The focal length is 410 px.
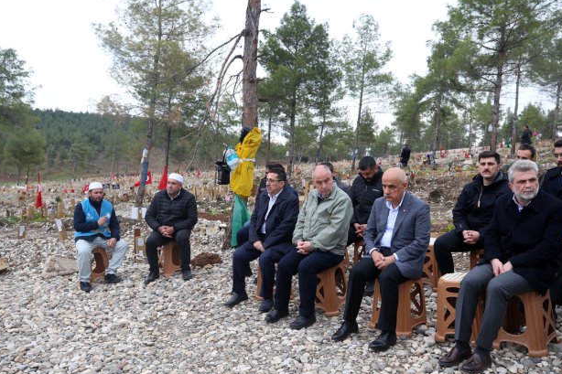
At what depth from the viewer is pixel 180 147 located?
3469cm

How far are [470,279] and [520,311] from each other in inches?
26.4

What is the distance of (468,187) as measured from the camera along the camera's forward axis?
4.34m

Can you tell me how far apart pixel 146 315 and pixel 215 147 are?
268 cm

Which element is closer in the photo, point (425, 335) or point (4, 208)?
point (425, 335)

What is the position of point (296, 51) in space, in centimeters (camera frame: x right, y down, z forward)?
(71, -638, 1953)

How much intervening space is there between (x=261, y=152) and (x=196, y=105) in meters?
18.8

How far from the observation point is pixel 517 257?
124 inches

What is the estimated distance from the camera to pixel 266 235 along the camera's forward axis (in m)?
4.90

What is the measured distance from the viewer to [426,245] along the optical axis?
3620 mm

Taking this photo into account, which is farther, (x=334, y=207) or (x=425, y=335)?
(x=334, y=207)

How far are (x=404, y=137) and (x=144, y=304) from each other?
4467 cm

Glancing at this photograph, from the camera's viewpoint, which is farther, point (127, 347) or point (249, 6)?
point (249, 6)

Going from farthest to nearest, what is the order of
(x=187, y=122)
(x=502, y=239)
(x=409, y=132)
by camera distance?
(x=409, y=132), (x=187, y=122), (x=502, y=239)

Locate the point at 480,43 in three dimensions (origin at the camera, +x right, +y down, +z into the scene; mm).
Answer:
(7601, -5460, 15812)

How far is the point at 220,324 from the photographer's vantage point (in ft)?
14.4

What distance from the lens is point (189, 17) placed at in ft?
43.8

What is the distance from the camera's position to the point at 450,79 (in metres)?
17.9

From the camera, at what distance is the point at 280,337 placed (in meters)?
3.90

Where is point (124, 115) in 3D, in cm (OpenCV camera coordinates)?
(-508, -232, 1342)

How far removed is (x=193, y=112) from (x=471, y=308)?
35.0 feet

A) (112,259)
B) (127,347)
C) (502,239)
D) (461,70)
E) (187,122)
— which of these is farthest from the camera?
(461,70)

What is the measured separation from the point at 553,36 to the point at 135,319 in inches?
697
